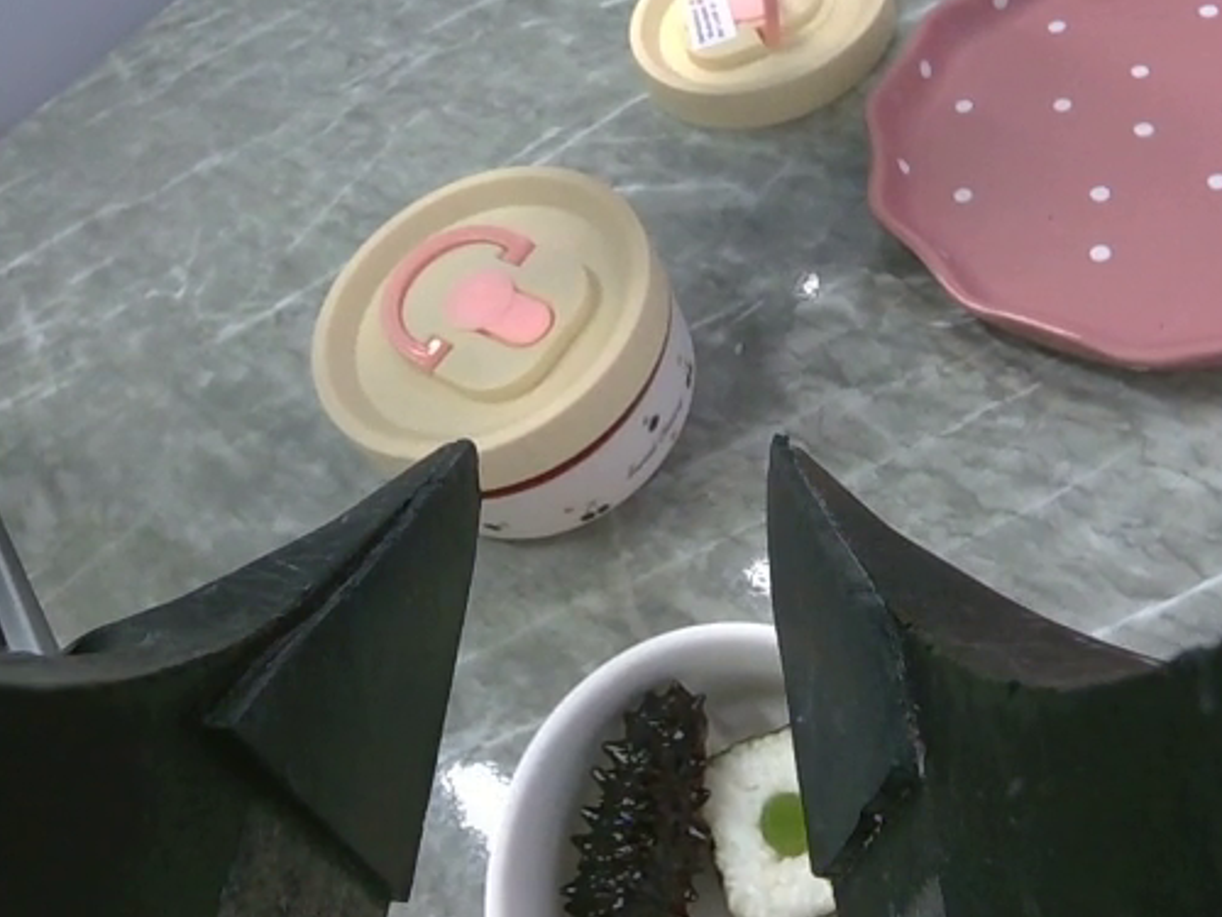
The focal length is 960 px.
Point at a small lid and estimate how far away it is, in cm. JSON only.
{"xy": [499, 316], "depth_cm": 29.7}
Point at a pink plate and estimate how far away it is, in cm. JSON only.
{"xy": [1147, 138], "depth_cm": 32.8}
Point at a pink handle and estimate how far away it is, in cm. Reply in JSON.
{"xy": [424, 353], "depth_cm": 29.8}
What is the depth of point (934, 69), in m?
0.37
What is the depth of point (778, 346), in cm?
34.0
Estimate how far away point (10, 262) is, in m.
0.53
